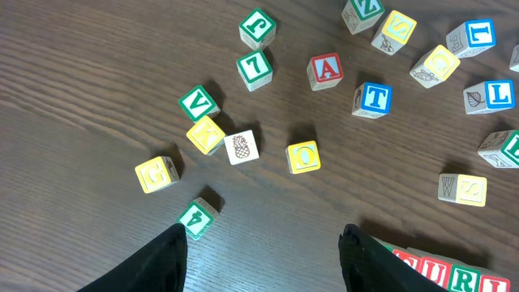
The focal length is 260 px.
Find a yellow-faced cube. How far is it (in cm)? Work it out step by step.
Location: (302, 152)
Opposite edges: (288, 160), (317, 154)
Apparent size = √((317 - 288)² + (160 - 154)²) = 30 px
True size ≈ 3.1 cm
Distance from the camera = focal length × true size / apparent size = 260 × 3.1 / 30 = 26.9 cm
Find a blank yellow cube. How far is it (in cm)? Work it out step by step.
Location: (206, 135)
Opposite edges: (195, 124), (218, 147)
Apparent size = √((218 - 195)² + (147 - 124)²) = 33 px
True size ≈ 3.4 cm
Distance from the camera = focal length × true size / apparent size = 260 × 3.4 / 33 = 26.8 cm
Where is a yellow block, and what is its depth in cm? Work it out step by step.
Location: (401, 24)
Opposite edges: (386, 20), (411, 33)
Apparent size = √((411 - 386)² + (33 - 20)²) = 28 px
True size ≈ 3.1 cm
Distance from the camera = focal length × true size / apparent size = 260 × 3.1 / 28 = 28.8 cm
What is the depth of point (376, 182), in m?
0.299
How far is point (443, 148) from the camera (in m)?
0.302
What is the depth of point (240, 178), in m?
0.300
